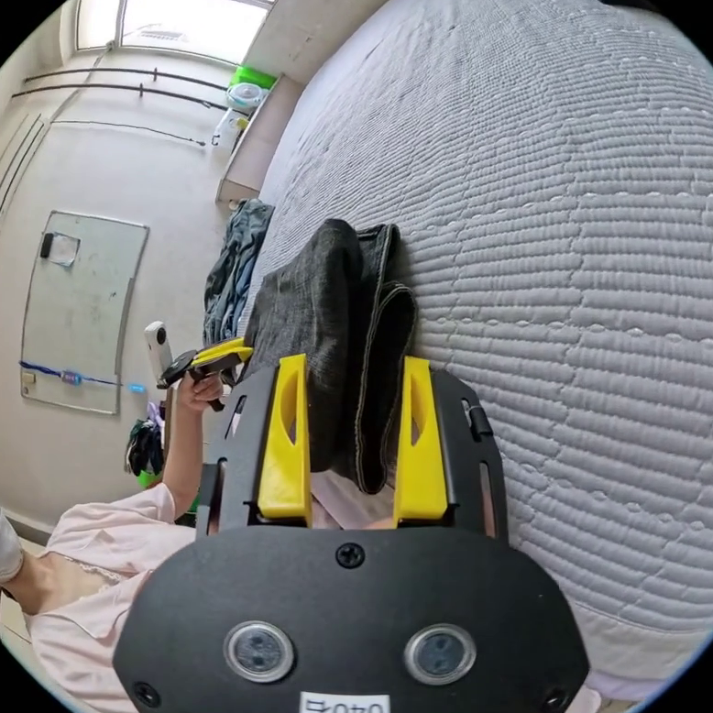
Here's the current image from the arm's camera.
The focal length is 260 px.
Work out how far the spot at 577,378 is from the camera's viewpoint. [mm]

90

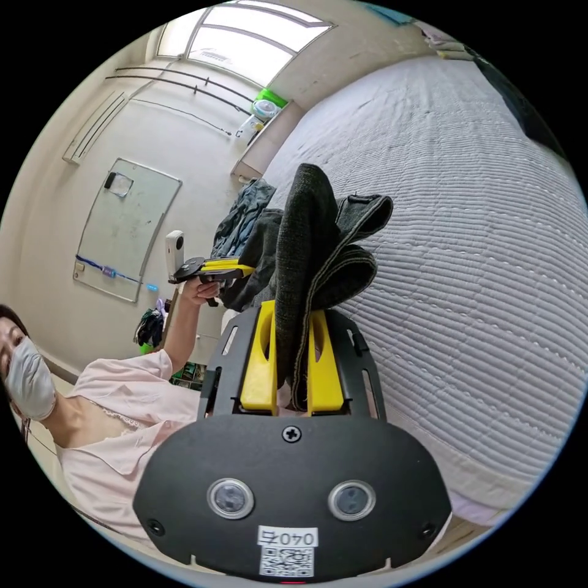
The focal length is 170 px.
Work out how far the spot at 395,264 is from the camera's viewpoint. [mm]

211

